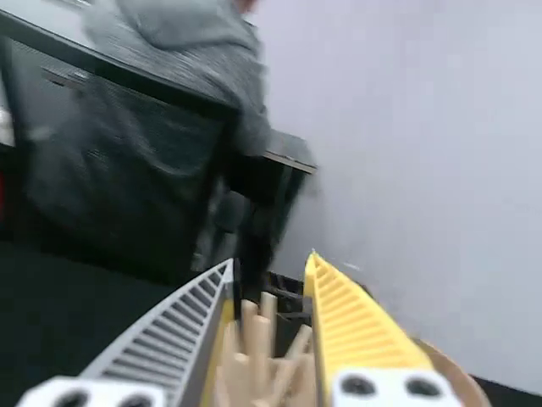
Relative to the camera, pixel (481, 92) sits at a depth of 112.5 cm.
Pixel (190, 237) sits 82.6 cm from the camera.
The 3D distance between pixel (497, 97) and pixel (190, 237) comes to 91.5 cm.
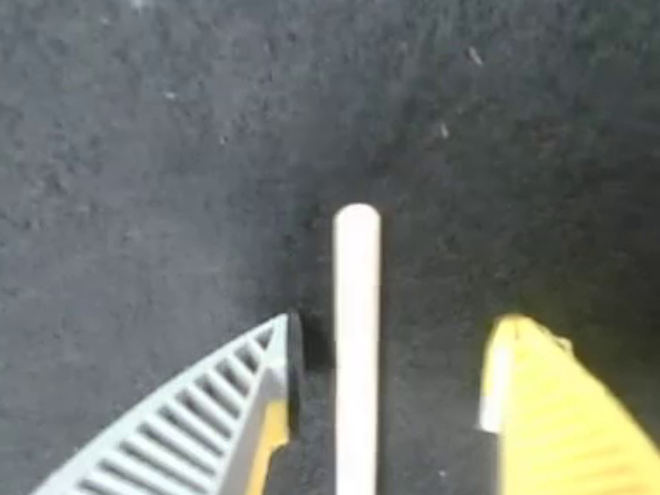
Relative to the camera, pixel (161, 35) sits at a depth of 11.6 cm.
Pixel (371, 194) sits 12.5 cm from the camera.
The 3D distance between pixel (283, 305) and pixel (652, 291) comes to 6.1 cm.
